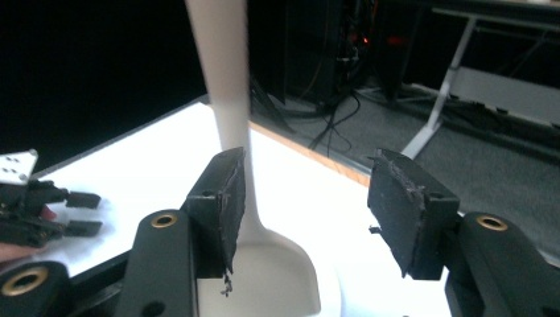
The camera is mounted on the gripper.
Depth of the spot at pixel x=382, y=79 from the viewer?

78.8 inches

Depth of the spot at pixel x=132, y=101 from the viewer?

63.4 inches

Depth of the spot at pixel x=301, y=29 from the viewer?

67.3 inches

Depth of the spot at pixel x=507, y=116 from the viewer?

68.2 inches

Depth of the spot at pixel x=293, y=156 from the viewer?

21.3 inches

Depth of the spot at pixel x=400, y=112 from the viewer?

71.9 inches

